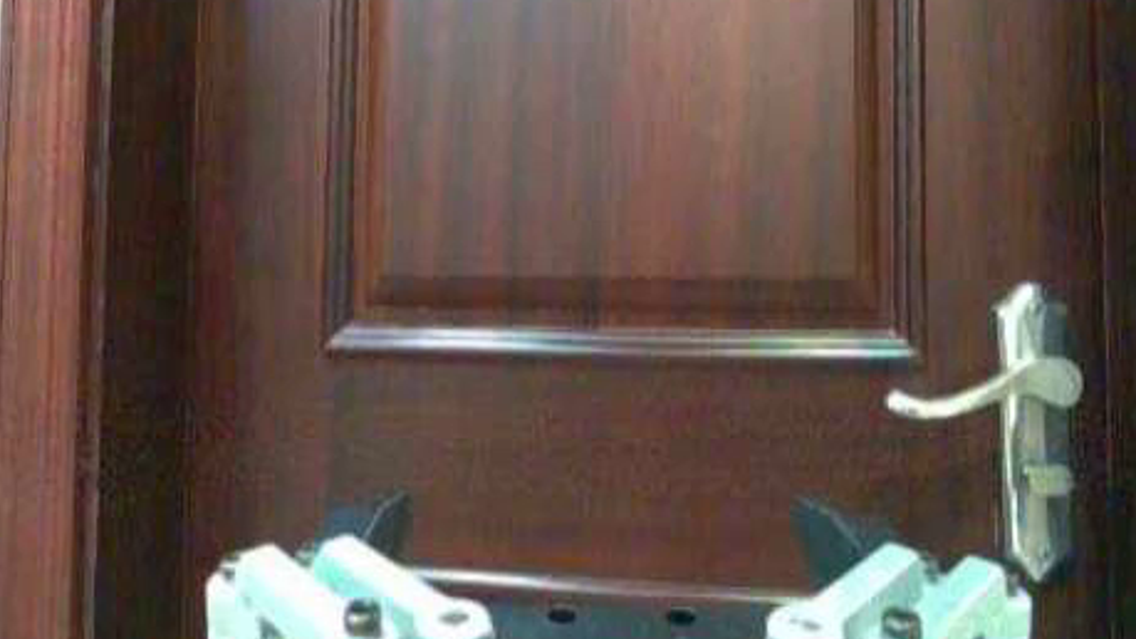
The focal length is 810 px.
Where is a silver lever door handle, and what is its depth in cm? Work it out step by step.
Pixel: (1050, 377)
Endpoints: (886, 398), (1083, 379)
Size in the image = √((1083 − 886)² + (398 − 379)²) = 198 px
Actual size ≈ 12.1 cm
Distance from the camera = focal length × actual size ÷ size in the image = 810 × 12.1 ÷ 198 = 49.5 cm
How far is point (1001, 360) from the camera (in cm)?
55.8
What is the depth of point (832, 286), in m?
0.585
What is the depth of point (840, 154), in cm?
58.7
